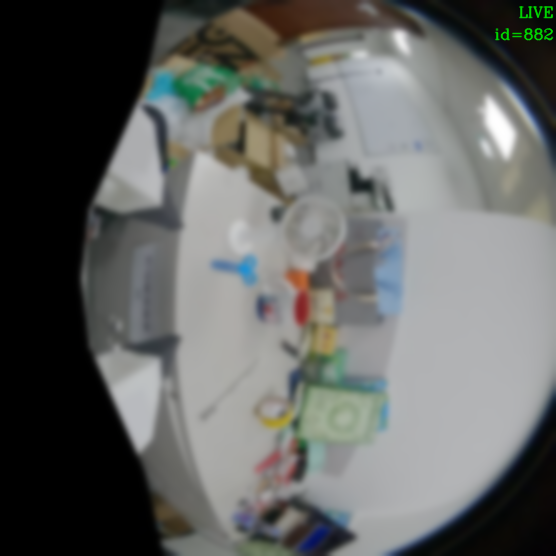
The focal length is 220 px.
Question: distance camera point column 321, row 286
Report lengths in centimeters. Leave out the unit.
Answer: 65.9

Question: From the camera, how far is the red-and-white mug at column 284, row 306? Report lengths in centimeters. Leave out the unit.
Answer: 45.2

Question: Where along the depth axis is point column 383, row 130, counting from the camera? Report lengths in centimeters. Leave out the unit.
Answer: 235.5

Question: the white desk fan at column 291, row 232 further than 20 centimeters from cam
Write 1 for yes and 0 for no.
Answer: 1

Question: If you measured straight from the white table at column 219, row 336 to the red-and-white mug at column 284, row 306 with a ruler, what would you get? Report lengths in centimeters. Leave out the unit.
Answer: 14.8

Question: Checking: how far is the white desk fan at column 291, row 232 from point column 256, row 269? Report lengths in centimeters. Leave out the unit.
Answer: 15.7

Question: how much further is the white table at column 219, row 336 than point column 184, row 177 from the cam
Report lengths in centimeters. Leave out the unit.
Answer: 5.2

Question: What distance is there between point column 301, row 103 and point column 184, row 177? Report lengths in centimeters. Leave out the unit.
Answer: 153.0

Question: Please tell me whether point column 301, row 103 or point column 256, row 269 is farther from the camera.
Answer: point column 301, row 103

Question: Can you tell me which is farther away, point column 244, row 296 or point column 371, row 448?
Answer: point column 371, row 448

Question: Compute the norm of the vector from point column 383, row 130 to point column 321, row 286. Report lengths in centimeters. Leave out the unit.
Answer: 315.7

